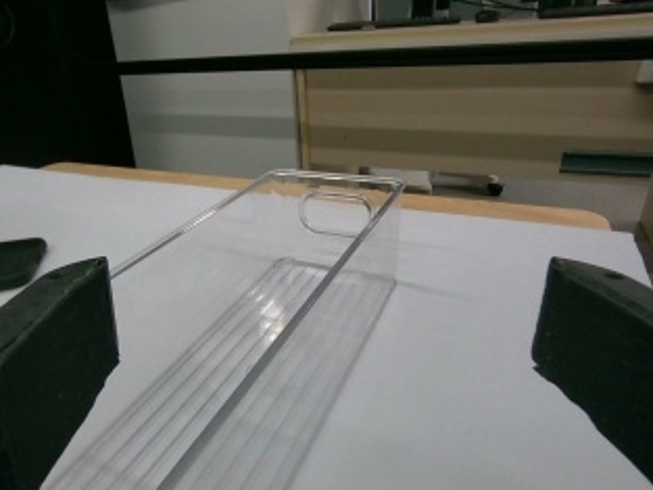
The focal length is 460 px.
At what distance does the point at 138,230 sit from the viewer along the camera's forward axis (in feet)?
1.374

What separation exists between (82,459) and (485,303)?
240mm

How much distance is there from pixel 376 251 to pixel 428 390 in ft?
0.249

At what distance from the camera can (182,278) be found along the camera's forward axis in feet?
0.806

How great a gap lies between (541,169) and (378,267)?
50.94 inches

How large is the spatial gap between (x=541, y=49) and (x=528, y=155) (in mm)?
464

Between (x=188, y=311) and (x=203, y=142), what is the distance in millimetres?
1591

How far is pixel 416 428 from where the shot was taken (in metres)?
0.208

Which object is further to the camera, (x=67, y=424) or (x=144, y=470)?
(x=144, y=470)

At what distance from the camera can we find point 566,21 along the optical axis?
122.7 cm

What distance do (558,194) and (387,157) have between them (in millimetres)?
870

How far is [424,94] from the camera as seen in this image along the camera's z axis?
4.599ft

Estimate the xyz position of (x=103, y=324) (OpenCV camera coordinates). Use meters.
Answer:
(-0.043, 0.015, 0.084)

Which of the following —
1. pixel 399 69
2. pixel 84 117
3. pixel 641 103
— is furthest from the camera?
pixel 84 117

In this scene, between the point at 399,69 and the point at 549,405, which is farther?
the point at 399,69

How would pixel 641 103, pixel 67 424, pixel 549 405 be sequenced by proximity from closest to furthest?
pixel 67 424, pixel 549 405, pixel 641 103

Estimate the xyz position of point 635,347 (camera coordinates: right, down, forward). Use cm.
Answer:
(4.8, 1.6, 7.5)

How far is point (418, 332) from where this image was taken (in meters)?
0.271

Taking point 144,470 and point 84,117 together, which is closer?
point 144,470

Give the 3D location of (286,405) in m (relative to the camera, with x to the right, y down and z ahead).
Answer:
(-0.015, 0.059, 0.164)

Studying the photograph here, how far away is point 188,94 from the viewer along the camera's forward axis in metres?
1.665

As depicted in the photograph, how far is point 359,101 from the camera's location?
1.480 metres

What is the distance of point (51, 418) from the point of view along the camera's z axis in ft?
0.218
